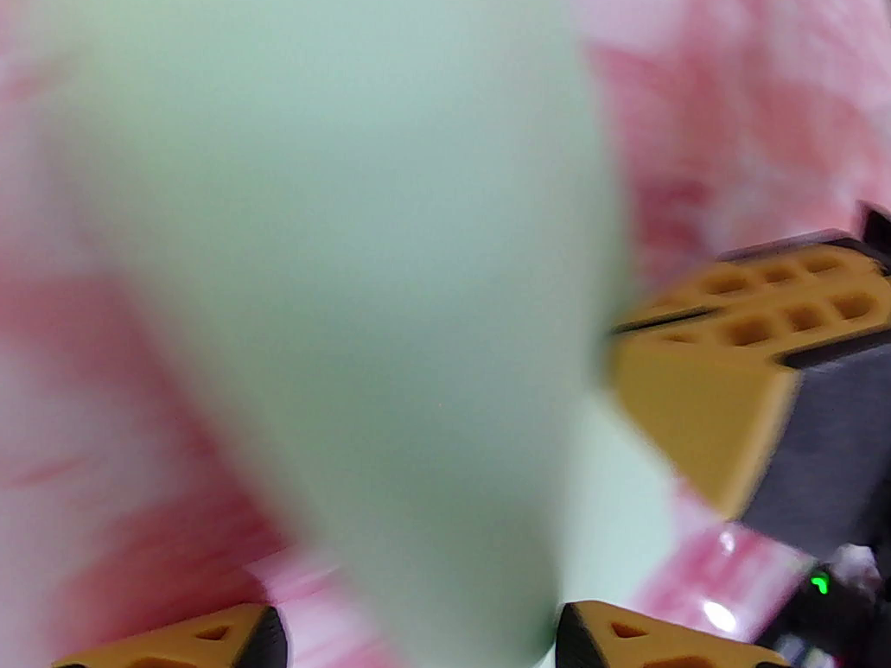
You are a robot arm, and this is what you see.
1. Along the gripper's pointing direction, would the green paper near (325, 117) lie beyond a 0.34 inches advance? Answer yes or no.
yes
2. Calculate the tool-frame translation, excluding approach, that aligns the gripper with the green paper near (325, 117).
left: 0.2 inches, then up: 3.0 inches
